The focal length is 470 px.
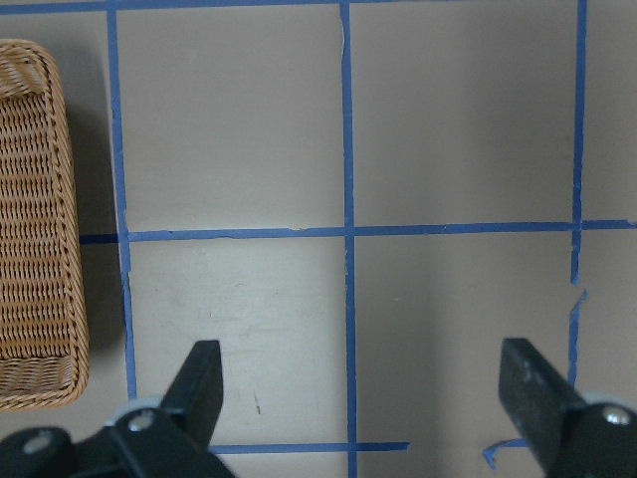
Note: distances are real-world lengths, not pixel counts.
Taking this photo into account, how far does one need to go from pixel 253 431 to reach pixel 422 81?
41.4cm

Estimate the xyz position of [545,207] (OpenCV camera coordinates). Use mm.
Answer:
(229, -31, 486)

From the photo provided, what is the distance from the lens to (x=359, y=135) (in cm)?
48.0

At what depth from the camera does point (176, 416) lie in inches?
4.25

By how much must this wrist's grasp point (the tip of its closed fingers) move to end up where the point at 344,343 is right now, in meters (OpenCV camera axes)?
(0.008, 0.075, 0.340)

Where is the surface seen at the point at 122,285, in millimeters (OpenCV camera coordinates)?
(-216, 51, 495)

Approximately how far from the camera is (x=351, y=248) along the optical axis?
1.610 feet

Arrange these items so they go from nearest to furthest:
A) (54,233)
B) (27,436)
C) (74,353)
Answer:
(27,436), (74,353), (54,233)

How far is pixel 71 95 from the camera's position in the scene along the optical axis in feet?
1.57

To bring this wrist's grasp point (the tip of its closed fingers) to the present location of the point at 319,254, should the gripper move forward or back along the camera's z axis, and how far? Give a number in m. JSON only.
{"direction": "forward", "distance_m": 0.332}

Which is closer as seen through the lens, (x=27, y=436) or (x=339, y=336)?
(x=27, y=436)

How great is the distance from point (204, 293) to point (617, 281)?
1.440ft

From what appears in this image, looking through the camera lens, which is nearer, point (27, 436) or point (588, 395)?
point (27, 436)

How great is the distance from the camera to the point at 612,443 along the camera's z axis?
0.09 metres

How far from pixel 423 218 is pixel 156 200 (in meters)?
0.28

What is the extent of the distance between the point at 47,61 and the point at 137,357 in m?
0.30

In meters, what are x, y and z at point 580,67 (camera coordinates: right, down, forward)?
(0.260, -0.174, 0.474)

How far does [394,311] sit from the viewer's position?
1.628 feet

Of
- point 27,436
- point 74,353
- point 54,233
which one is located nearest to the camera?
point 27,436

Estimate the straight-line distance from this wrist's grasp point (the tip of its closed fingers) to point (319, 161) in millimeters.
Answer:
345

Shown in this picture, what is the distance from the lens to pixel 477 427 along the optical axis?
50.7 centimetres

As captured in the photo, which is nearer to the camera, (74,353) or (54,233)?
(74,353)

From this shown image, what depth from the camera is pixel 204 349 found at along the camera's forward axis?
0.14 metres

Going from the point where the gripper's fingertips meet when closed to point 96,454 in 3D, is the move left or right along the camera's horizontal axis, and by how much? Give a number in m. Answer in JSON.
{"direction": "left", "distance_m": 0.059}

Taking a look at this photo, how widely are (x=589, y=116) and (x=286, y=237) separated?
33.8cm

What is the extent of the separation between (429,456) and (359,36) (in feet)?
1.49

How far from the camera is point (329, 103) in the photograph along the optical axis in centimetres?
47.8
